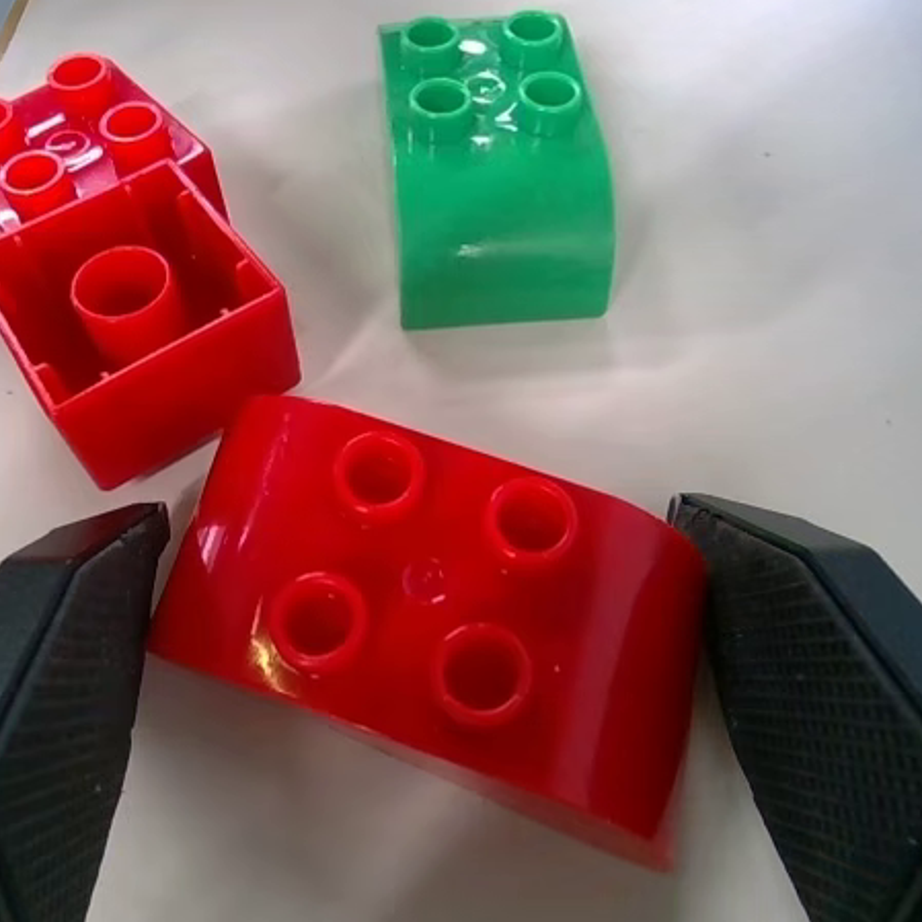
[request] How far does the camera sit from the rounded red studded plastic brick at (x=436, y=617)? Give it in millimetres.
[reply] 76 mm
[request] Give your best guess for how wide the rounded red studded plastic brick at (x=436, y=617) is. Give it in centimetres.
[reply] 2.9 cm
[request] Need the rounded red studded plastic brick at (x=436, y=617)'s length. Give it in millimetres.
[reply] 55 mm
